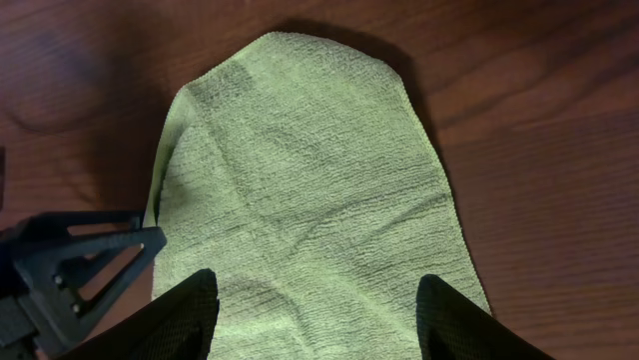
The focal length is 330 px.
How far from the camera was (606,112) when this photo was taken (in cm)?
18.4

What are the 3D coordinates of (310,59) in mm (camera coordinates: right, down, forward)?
(-4, -77, 210)

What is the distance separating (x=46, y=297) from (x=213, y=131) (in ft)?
0.47

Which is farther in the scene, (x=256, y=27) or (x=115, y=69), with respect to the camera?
(x=115, y=69)

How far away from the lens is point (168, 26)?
0.848 feet

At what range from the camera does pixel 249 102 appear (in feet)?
0.81

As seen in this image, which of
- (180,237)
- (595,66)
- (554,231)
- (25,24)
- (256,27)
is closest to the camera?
(595,66)

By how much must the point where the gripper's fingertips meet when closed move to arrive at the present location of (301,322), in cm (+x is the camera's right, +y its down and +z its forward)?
(-1.2, 8.1, 16.5)

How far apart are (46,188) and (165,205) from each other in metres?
0.17

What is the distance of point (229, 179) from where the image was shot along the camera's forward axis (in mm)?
262

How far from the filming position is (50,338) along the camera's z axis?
0.19m

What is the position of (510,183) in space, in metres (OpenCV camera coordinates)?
(0.123, 0.003, 0.205)

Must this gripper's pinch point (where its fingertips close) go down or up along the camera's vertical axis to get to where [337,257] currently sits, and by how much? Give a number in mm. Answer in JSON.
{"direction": "down", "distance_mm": 23}

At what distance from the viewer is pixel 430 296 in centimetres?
8.5

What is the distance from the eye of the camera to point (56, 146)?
318 mm

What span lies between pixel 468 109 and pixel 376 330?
0.17m

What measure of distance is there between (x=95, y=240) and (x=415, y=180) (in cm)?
21.0

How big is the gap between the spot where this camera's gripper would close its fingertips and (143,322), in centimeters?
4.7

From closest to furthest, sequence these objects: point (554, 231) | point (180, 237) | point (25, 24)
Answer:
point (554, 231)
point (180, 237)
point (25, 24)

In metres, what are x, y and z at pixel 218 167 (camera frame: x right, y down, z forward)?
(-0.080, -0.009, 0.262)

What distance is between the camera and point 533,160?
199 mm

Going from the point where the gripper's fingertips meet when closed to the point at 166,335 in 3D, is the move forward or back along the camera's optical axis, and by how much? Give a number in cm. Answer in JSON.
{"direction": "back", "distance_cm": 3.0}

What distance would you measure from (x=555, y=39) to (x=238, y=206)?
0.784 feet

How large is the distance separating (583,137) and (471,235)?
87 millimetres

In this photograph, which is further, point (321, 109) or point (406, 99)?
point (321, 109)

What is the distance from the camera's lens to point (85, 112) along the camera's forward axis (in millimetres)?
300
